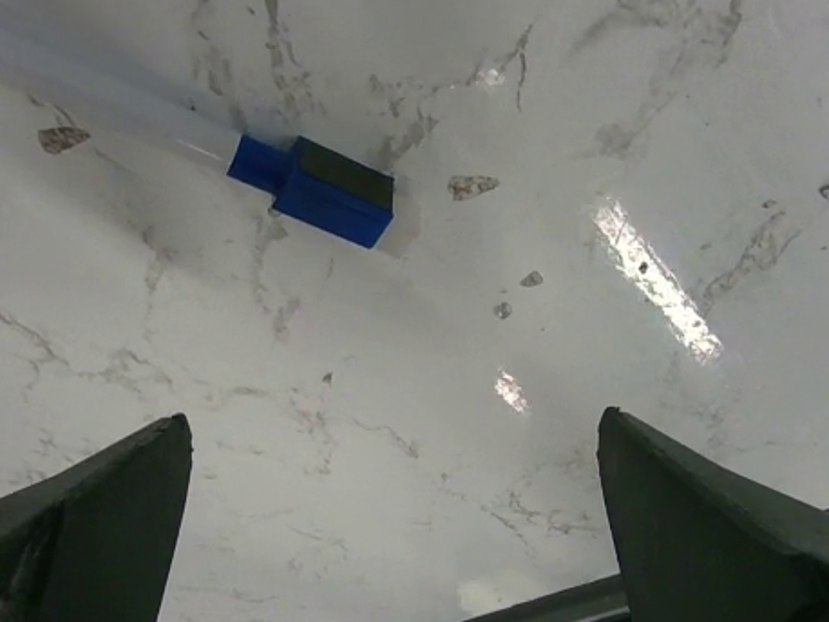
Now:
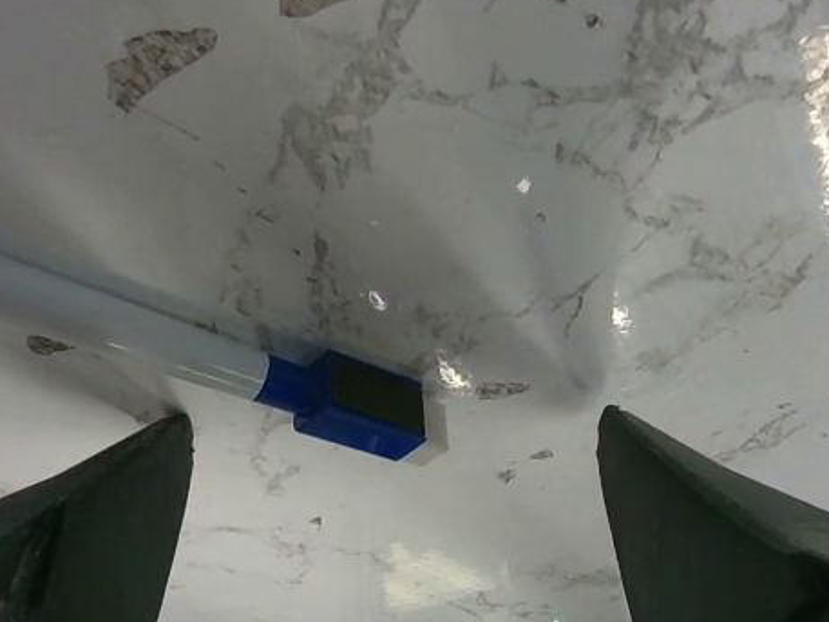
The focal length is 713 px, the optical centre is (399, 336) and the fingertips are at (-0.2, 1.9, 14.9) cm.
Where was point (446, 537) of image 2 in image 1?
[459, 407]
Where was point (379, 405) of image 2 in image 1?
[345, 178]
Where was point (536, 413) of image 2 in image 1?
[514, 220]
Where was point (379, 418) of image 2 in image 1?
[345, 190]
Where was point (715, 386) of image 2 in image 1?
[688, 176]
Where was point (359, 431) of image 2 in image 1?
[328, 205]
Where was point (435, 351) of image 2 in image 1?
[399, 135]
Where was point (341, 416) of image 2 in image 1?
[308, 183]
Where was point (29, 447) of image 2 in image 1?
[58, 277]
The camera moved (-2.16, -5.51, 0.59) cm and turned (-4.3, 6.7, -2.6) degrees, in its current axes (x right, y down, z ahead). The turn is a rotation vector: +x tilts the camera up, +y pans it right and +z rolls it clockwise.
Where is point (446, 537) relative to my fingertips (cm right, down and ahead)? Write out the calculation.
Match in image 1: (459, 407)
Lens distortion: small
Without the rotation = (459, 407) rotated by (4.3, -6.7, 2.6) degrees = (373, 354)
Shift in y = 354 - 537 = -183 px
Pixels from centre = 354 - 336 = 18 px
Depth = (focal length * move down - pixels from centre * move ahead) / shift = (713 * (-5.51) - 18 * 0.59) / (-183) = (-3928.63 - 10.62) / (-183) = -3939.25 / (-183) = 21.5 cm
Right of the camera = (x - centre x) * depth / focal length = (446 - 399) * 21.5 / 713 = 1.4 cm
Down from the camera = (y - centre y) * depth / focal length = (537 - 336) * 21.5 / 713 = 6.1 cm
From the fingertips = (right, down, depth) - fingertips = (1.4, 6.1, 21.5) - (-0.2, 1.9, 14.9) = (1.6, 4.2, 6.6) cm
If I closed now, would that point be between the fingertips? no
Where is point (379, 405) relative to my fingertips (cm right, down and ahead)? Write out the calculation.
Match in image 1: (345, 178)
Lens distortion: small
Without the rotation = (345, 178) rotated by (4.3, -6.7, 2.6) degrees = (267, 114)
Shift in y = 114 - 405 = -291 px
Pixels from centre = 114 - 336 = -222 px
Depth = (focal length * move down - pixels from centre * move ahead) / shift = (713 * (-5.51) - (-222) * 0.59) / (-291) = (-3928.63 - (-130.98)) / (-291) = -3797.65 / (-291) = 13.1 cm
Right of the camera = (x - centre x) * depth / focal length = (379 - 399) * 13.1 / 713 = -0.4 cm
Down from the camera = (y - centre y) * depth / focal length = (405 - 336) * 13.1 / 713 = 1.3 cm
From the fingertips = (right, down, depth) - fingertips = (-0.4, 1.3, 13.1) - (-0.2, 1.9, 14.9) = (-0.2, -0.6, -1.8) cm
If I closed now, would that point be between the fingertips? maybe
